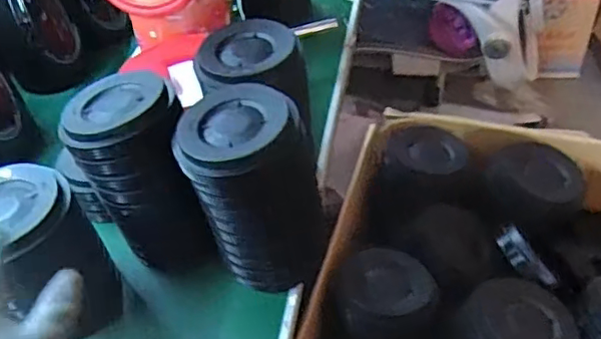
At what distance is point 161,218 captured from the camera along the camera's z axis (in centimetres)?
66.5

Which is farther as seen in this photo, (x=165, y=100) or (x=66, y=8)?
(x=66, y=8)

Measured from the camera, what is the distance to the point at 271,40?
660 mm

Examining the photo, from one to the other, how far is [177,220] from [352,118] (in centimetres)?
87.1

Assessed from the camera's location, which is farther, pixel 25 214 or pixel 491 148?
pixel 491 148

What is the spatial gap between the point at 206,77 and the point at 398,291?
1.091 feet

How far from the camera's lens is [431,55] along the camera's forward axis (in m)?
1.405

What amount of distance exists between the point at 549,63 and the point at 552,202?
4.768ft

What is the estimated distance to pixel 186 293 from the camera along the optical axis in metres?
0.653

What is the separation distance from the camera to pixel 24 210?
554 millimetres

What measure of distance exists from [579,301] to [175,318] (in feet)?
1.488

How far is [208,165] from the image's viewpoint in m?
0.543

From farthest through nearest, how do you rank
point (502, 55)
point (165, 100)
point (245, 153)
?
point (502, 55), point (165, 100), point (245, 153)

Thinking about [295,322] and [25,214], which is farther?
[295,322]

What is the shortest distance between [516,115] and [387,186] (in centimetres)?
122.6

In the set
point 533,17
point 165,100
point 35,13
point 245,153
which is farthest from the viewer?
point 533,17

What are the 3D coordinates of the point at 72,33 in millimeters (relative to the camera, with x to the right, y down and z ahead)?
(-384, -229, 983)

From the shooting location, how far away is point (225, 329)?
2.014 ft

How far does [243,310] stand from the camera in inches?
24.75

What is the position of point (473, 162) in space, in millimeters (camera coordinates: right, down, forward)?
(235, -9, 795)

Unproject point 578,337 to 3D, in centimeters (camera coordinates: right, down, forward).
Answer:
(30.2, 18.2, 63.3)

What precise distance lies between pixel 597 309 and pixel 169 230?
0.489 m

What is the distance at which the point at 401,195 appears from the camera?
2.613 feet
